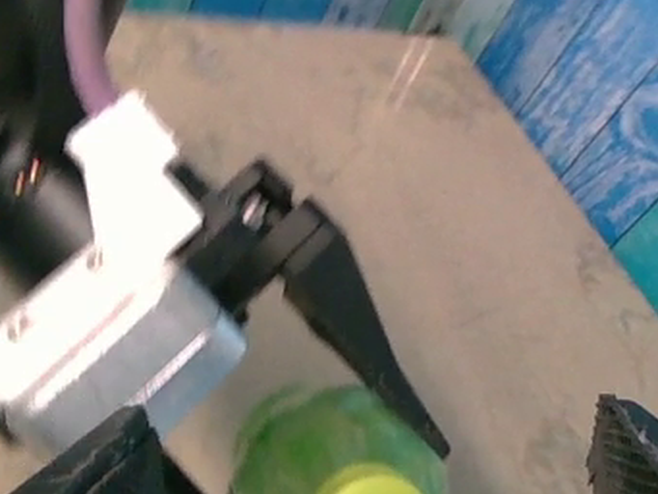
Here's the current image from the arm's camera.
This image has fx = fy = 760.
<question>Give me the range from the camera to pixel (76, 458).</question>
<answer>About 8.0 centimeters.</answer>
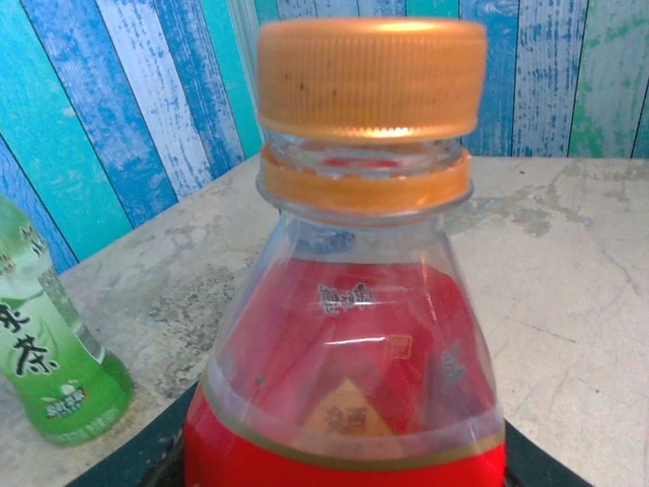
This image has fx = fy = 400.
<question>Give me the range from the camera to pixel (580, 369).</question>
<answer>About 26.8 centimeters.</answer>
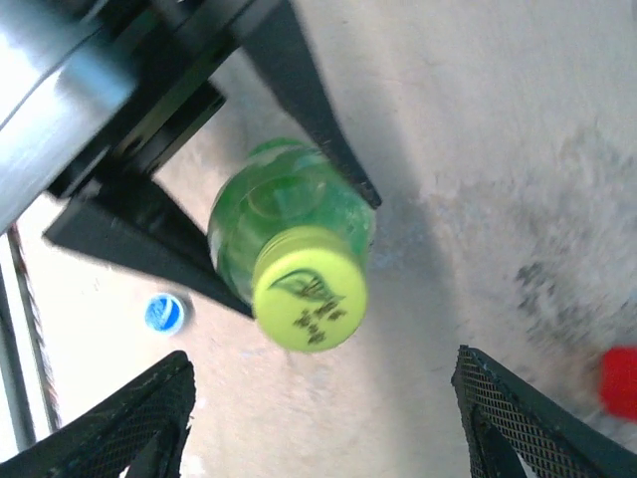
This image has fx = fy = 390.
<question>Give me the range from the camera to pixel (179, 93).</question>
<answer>About 12.2 centimeters.</answer>
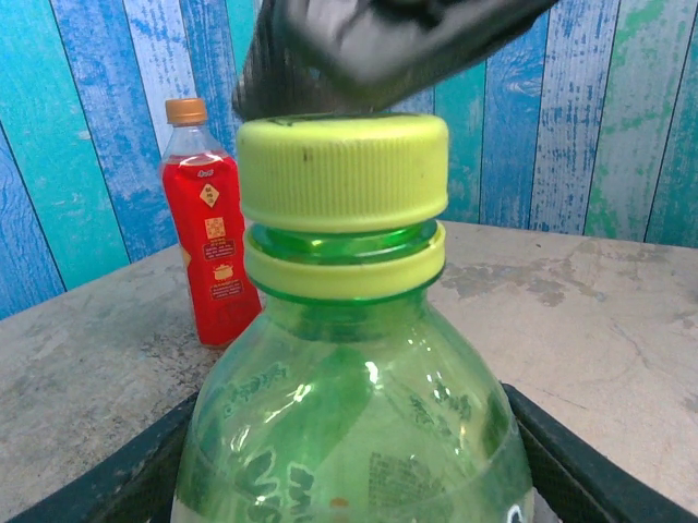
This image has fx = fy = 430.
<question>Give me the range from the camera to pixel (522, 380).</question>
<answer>About 33.5 centimeters.</answer>
